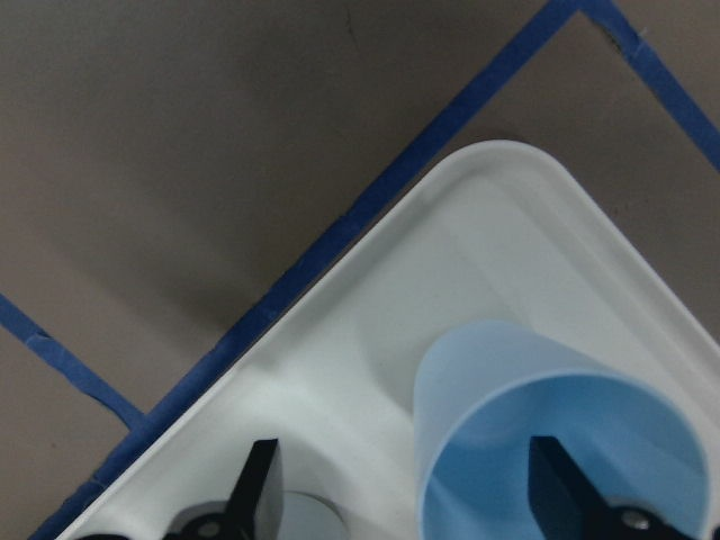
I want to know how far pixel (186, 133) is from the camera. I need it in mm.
195
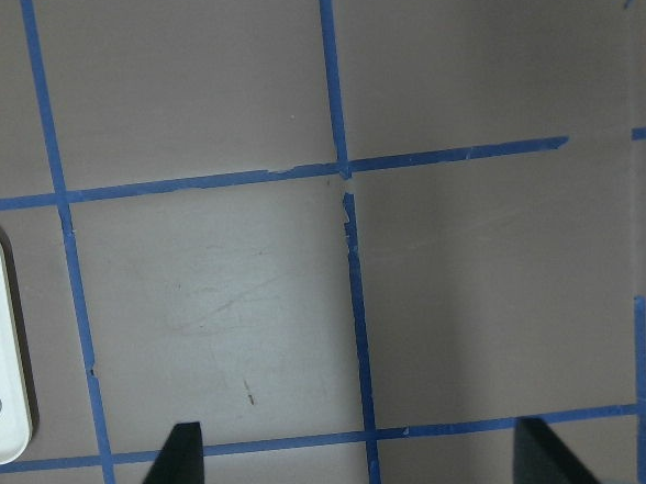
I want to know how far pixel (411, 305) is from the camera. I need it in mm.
440
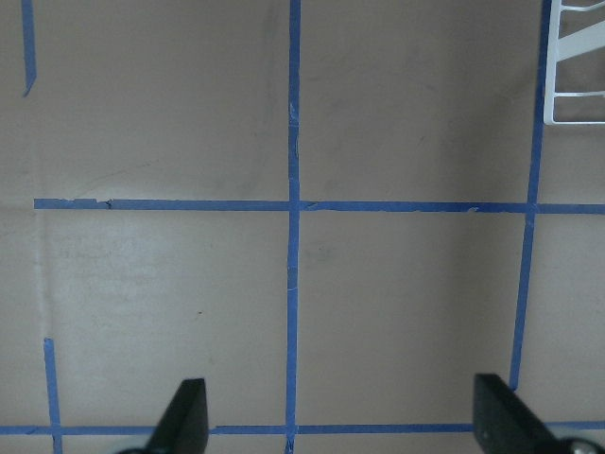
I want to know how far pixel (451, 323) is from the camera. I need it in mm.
455
